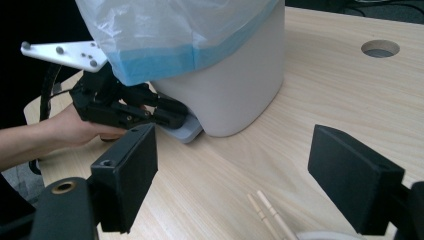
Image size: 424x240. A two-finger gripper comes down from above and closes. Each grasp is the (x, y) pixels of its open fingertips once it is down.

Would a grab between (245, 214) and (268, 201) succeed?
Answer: Yes

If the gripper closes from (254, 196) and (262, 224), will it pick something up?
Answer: No

